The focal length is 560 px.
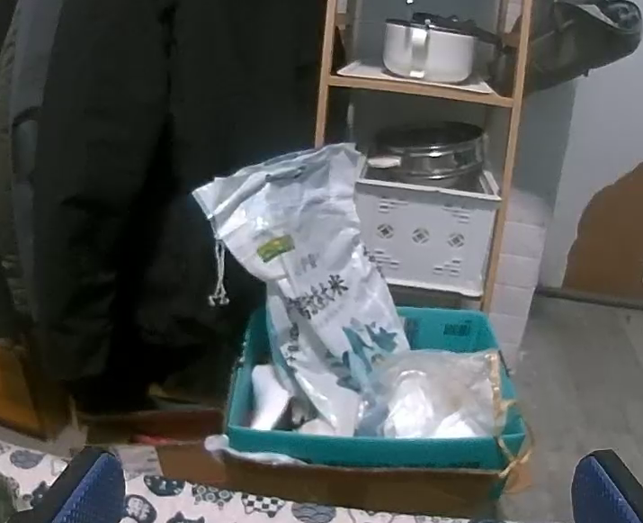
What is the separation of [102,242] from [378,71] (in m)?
0.499

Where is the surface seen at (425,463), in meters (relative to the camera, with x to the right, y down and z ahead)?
(0.119, 0.231, 0.601)

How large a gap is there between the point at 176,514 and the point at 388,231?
0.522 meters

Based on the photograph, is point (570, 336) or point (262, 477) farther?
point (570, 336)

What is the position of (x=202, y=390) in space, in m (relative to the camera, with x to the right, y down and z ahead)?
(-0.221, 0.235, 0.994)

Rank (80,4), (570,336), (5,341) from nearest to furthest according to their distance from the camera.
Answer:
(80,4) → (5,341) → (570,336)

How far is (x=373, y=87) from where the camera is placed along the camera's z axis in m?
0.794

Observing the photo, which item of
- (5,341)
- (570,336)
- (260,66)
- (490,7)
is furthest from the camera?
(570,336)

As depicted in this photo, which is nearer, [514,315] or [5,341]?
[5,341]

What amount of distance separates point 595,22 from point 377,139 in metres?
0.429

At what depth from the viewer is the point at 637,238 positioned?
1573 mm

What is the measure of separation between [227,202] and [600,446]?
98.0 cm

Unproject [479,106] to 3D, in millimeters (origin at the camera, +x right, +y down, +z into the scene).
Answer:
(305, -306, 1026)

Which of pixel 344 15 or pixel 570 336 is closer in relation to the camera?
pixel 344 15

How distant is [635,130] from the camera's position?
143.7cm

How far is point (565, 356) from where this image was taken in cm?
139.7

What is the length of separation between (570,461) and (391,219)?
67.9 centimetres

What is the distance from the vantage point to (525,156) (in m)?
1.078

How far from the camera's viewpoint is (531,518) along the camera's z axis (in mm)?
906

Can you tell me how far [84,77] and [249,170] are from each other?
24.0 cm

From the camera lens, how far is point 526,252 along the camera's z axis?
3.837 ft

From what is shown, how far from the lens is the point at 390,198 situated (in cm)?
80.9

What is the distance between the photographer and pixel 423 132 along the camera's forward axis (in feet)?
3.158
